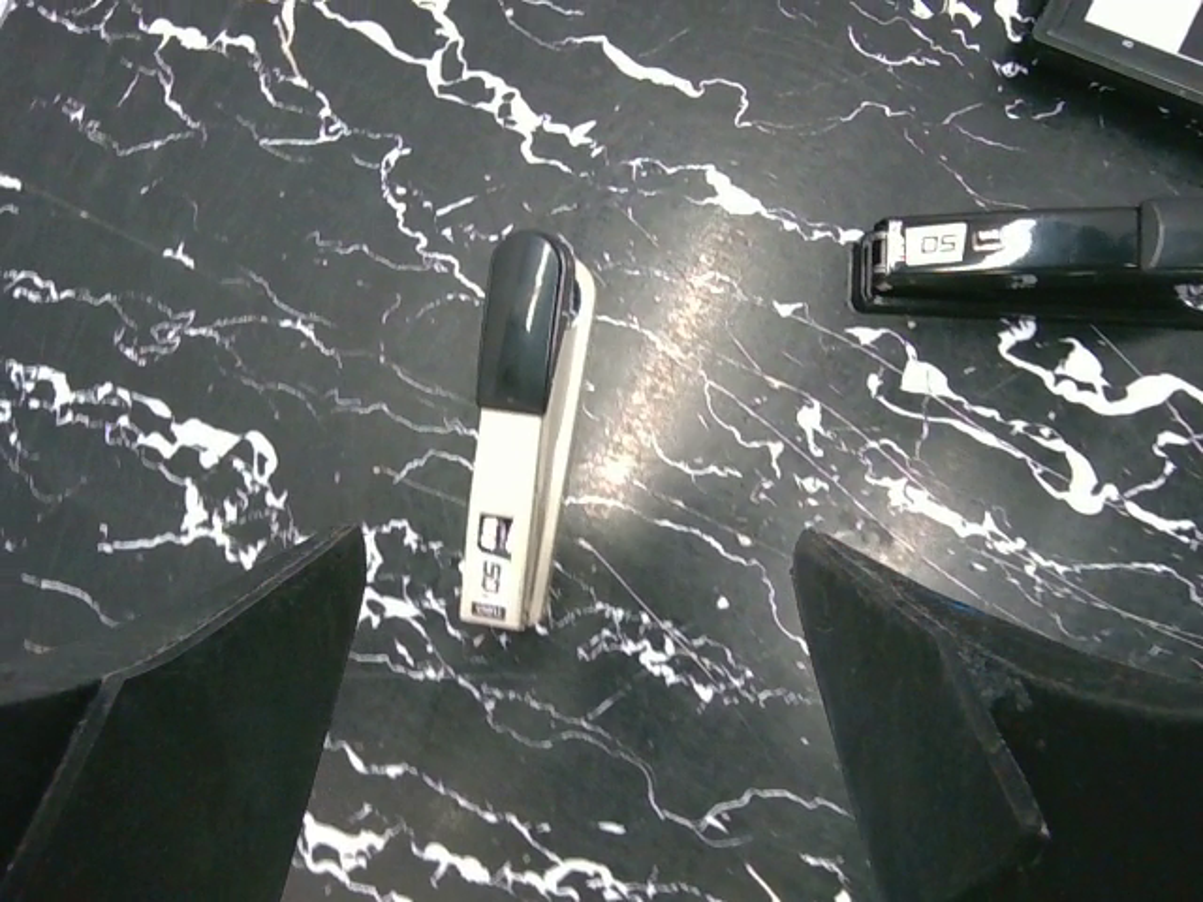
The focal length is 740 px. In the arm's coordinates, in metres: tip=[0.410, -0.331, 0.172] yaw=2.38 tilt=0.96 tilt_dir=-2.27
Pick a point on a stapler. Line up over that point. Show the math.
Stapler: pixel (540, 292)
Where the gripper would land: (613, 533)
Error right in the image ≈ -0.022 m
Error up in the image ≈ 0.083 m
Image right, in the arm's axes = (cos(yaw), sin(yaw)) = (cos(2.38), sin(2.38)) = (-0.724, 0.690)
Image up, in the arm's axes = (-sin(yaw), cos(yaw)) = (-0.690, -0.724)
Move = error right × image right + error up × image up = -0.022 × (-0.724, 0.690) + 0.083 × (-0.690, -0.724) = (-0.041, -0.075) m
New position = tip + move = (0.410, -0.331) + (-0.041, -0.075) = (0.369, -0.406) m
Length of the move = √((-0.041)² + (-0.075)²) = 0.085 m
Already lined up (within 0.02 m)? 0.085 ≥ 0.02, so no
